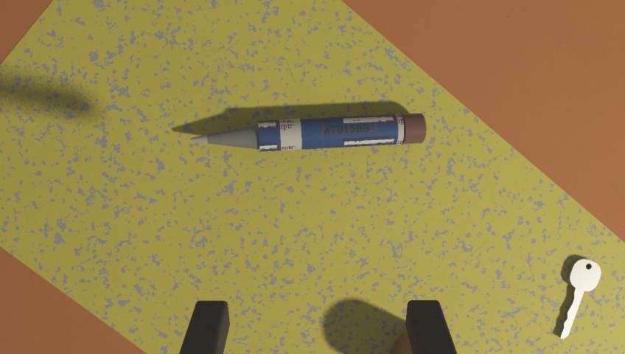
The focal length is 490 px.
Please report the distance between the lens and the point at <355, 131>.
Answer: 11.2 inches
Can you tell how far the point at <514, 304> is from the camera?
Answer: 12.4 inches
camera to the key located at <580, 285> distance pls
Answer: 12.4 inches
quick q: the marker located at <323, 133> under 7 inches from the cam?
Answer: no
Compute the depth of the point at <495, 77> in camera coordinates.
Answer: 12.1 inches
Camera-to-point at <421, 197> range?
Answer: 12.1 inches
distance from camera to the point at <473, 268>?
Answer: 12.3 inches
I'd like the distance from the camera to the point at <143, 189>.
Answer: 11.5 inches
